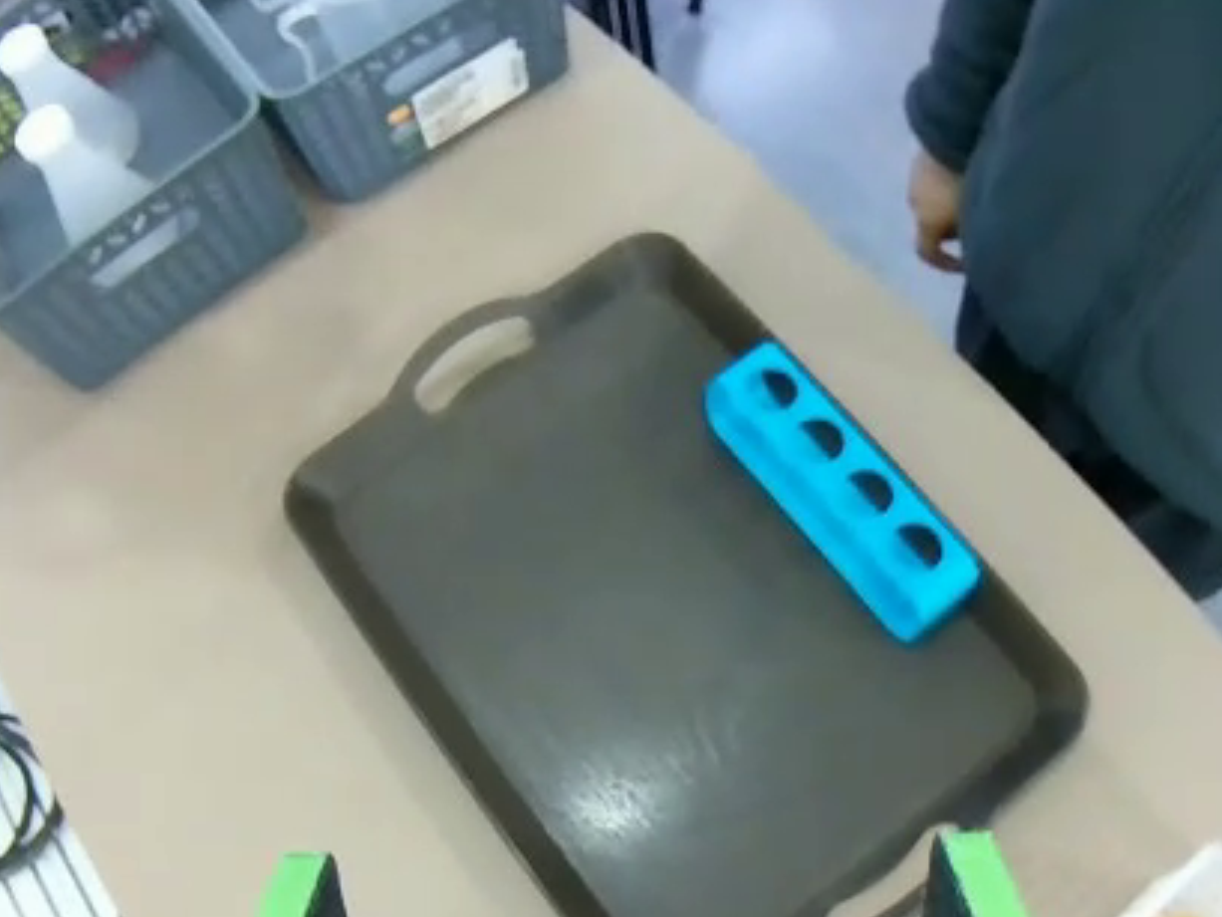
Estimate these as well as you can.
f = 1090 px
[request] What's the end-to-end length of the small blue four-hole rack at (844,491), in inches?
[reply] 6.9 inches
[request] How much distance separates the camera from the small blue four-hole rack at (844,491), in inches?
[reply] 21.8 inches
